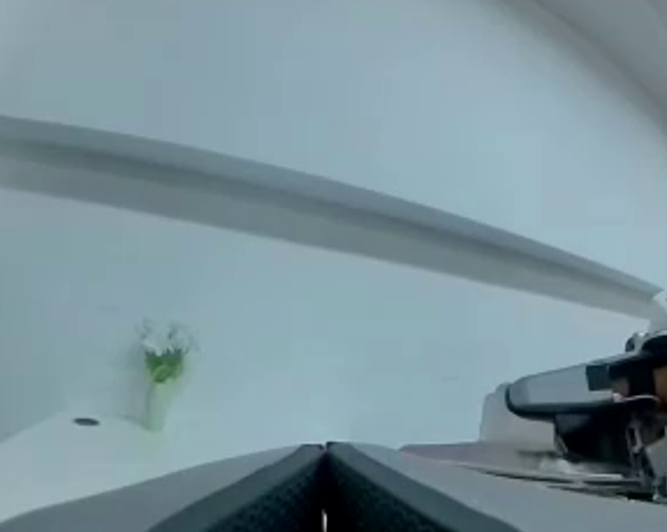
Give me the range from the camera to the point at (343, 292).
Roughly 110.8 centimetres from the viewpoint.
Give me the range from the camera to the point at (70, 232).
Roughly 87.5 centimetres from the viewpoint.
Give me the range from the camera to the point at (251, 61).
Roughly 97.3 centimetres from the viewpoint.
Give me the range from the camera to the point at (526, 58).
Roughly 147.3 centimetres from the viewpoint.
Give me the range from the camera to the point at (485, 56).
Roughly 135.0 centimetres from the viewpoint.
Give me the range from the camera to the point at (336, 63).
Roughly 107.1 centimetres from the viewpoint.
